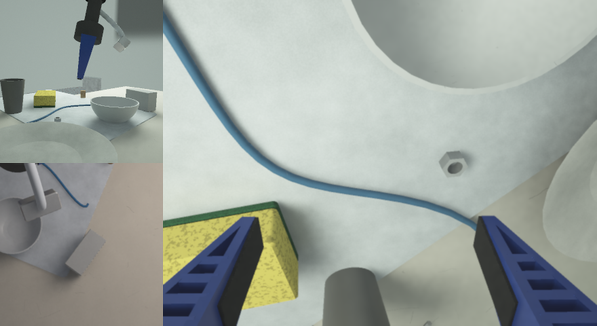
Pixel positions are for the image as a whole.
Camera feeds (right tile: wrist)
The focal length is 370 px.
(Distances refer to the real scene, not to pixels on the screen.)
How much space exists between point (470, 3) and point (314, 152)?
0.12 m

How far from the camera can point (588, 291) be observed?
1.412 ft

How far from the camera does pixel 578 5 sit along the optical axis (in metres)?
0.16

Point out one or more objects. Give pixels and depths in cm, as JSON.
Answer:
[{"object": "sponge", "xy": [272, 261], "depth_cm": 23.4}, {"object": "nut", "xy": [454, 168], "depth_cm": 25.7}]

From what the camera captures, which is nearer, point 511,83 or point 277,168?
point 511,83

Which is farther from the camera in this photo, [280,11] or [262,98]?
[262,98]

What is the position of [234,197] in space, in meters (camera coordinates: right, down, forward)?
(-0.097, 0.023, 0.245)

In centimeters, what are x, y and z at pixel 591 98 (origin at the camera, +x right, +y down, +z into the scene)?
(13.9, -4.2, 24.2)

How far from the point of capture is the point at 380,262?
0.32m

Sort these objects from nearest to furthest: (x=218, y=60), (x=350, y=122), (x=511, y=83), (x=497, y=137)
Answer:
(x=511, y=83)
(x=218, y=60)
(x=350, y=122)
(x=497, y=137)

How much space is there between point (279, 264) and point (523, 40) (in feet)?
0.63

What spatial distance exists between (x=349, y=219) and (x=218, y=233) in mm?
91

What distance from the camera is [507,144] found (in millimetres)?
256

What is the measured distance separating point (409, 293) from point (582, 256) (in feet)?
0.53

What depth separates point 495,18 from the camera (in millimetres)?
180

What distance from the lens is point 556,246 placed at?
0.31 metres

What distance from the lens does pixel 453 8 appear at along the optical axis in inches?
7.11

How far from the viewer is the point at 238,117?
8.20 inches
